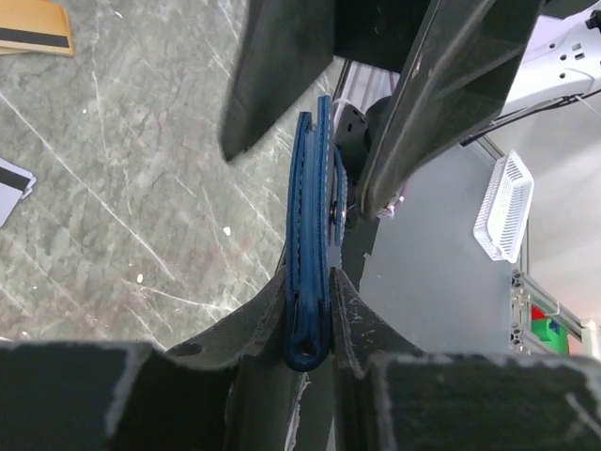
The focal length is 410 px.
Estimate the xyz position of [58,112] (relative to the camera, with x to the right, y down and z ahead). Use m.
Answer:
(-0.227, -0.106, 0.396)

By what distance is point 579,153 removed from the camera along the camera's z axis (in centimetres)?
108.3

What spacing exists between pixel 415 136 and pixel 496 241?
71.6 centimetres

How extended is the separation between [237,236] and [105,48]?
24.0 cm

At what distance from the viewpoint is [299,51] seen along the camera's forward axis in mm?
140

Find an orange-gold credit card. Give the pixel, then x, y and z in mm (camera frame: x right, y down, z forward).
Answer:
[8,23], at (-265, -185, 388)

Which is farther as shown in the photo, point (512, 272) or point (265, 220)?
point (512, 272)

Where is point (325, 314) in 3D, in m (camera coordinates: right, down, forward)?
(0.007, 0.023, 0.105)

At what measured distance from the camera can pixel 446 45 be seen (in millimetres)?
104

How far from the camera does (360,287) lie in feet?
1.80

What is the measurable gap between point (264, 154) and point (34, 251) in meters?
0.27

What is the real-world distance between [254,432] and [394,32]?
149 millimetres

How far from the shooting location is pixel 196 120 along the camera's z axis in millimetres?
478

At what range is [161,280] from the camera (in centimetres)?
40.8

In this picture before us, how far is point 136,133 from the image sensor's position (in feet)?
1.42

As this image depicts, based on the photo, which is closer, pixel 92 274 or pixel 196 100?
pixel 92 274

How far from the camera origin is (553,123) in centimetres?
101.6

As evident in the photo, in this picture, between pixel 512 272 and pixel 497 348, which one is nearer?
pixel 497 348
